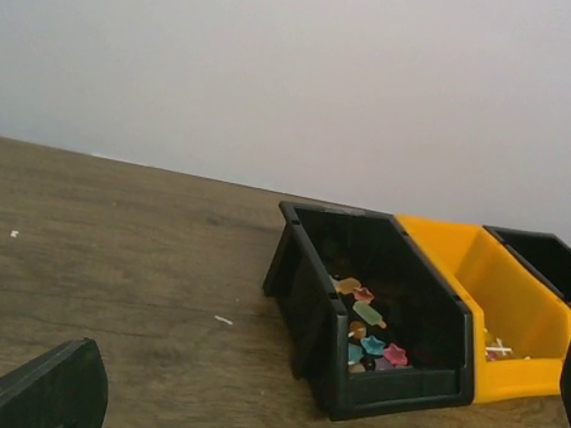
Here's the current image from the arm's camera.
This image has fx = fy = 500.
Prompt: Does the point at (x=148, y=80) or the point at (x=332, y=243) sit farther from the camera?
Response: The farther one is the point at (x=148, y=80).

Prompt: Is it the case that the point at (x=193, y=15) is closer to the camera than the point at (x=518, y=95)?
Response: yes

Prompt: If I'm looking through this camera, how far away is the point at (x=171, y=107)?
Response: 580mm or so.

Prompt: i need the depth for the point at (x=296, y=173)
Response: The depth is 652mm.

